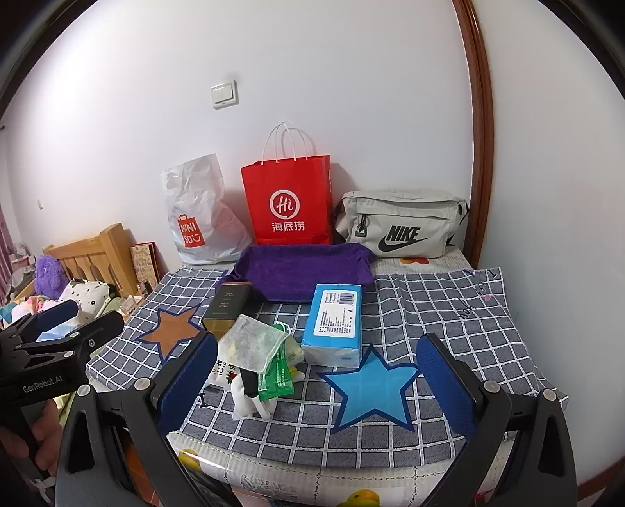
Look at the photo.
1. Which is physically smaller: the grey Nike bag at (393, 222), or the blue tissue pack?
the blue tissue pack
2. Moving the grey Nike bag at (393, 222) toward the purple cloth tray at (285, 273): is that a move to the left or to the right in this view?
left
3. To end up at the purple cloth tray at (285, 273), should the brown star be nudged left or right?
right
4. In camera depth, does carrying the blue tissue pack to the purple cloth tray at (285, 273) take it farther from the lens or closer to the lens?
farther
